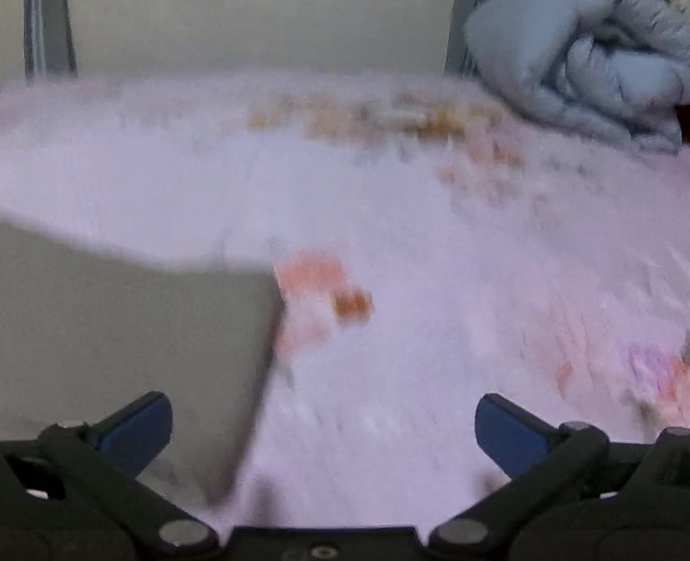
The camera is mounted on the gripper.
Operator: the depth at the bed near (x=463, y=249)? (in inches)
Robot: 15.9
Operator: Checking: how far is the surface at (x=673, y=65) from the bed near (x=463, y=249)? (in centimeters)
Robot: 73.7
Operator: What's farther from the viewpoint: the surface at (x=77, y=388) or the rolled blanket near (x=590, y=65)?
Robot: rolled blanket near (x=590, y=65)
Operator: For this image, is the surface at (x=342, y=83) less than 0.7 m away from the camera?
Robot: nope
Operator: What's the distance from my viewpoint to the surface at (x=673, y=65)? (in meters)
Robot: 0.694
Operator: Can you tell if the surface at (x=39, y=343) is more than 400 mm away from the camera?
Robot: nope
